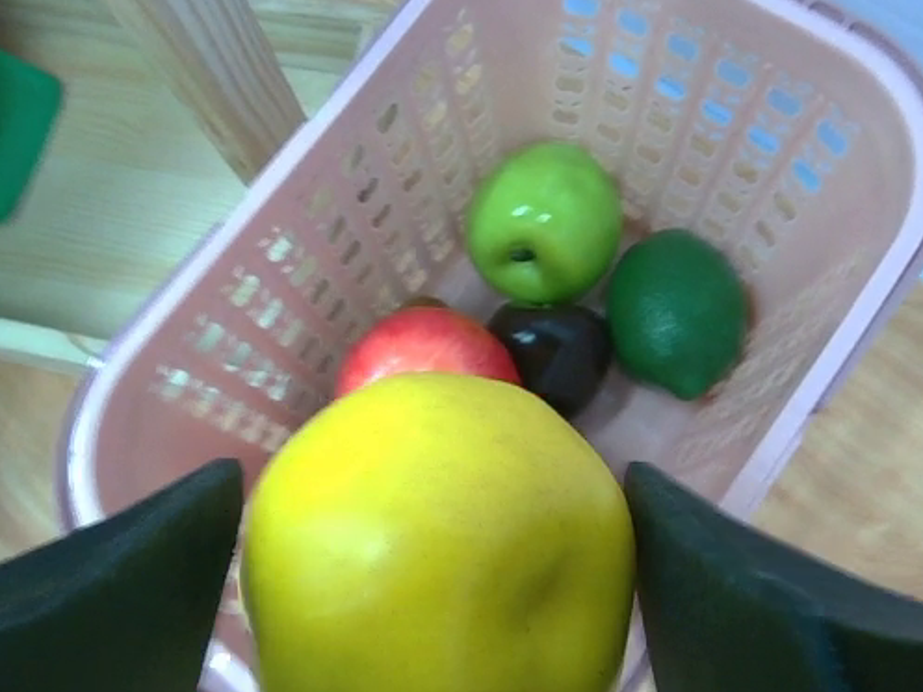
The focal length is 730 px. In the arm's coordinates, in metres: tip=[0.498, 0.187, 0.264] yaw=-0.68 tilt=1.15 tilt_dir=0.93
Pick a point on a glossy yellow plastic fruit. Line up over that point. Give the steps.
Glossy yellow plastic fruit: pixel (437, 564)
Where the gripper would land: (431, 483)
Offset right in the picture ≈ 0.006 m
Offset up in the picture ≈ -0.018 m
Picture right, in the arm's axes = (cos(yaw), sin(yaw)) = (cos(-0.68), sin(-0.68)) = (0.778, -0.629)
Picture up, in the arm's axes = (-sin(yaw), cos(yaw)) = (0.629, 0.778)
Move = offset right × picture right + offset up × picture up = 0.006 × (0.778, -0.629) + (-0.018) × (0.629, 0.778) = (-0.007, -0.018) m
New position = tip + move = (0.498, 0.187) + (-0.007, -0.018) = (0.491, 0.169) m
Distance to move = √((-0.007)² + (-0.018)²) = 0.019 m
Lined up before the move (within 0.02 m)? 0.019 < 0.02, so yes
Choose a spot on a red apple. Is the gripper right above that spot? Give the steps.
Red apple: pixel (416, 338)
Where the gripper would land: (431, 483)
Offset right in the picture ≈ -0.022 m
Offset up in the picture ≈ 0.076 m
Picture right, in the arm's axes = (cos(yaw), sin(yaw)) = (cos(-0.68), sin(-0.68)) = (0.778, -0.629)
Picture up, in the arm's axes = (-sin(yaw), cos(yaw)) = (0.629, 0.778)
Move = offset right × picture right + offset up × picture up = -0.022 × (0.778, -0.629) + 0.076 × (0.629, 0.778) = (0.031, 0.073) m
New position = tip + move = (0.498, 0.187) + (0.031, 0.073) = (0.529, 0.260) m
Distance to move = √(0.031² + 0.073²) = 0.079 m
Lined up (within 0.02 m)? 0.079 ≥ 0.02, so no
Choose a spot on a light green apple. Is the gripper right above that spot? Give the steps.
Light green apple: pixel (545, 225)
Where the gripper would land: (431, 483)
Offset right in the picture ≈ 0.032 m
Offset up in the picture ≈ 0.147 m
Picture right, in the arm's axes = (cos(yaw), sin(yaw)) = (cos(-0.68), sin(-0.68)) = (0.778, -0.629)
Picture up, in the arm's axes = (-sin(yaw), cos(yaw)) = (0.629, 0.778)
Move = offset right × picture right + offset up × picture up = 0.032 × (0.778, -0.629) + 0.147 × (0.629, 0.778) = (0.117, 0.094) m
New position = tip + move = (0.498, 0.187) + (0.117, 0.094) = (0.615, 0.281) m
Distance to move = √(0.117² + 0.094²) = 0.150 m
Lined up (within 0.02 m)? 0.150 ≥ 0.02, so no
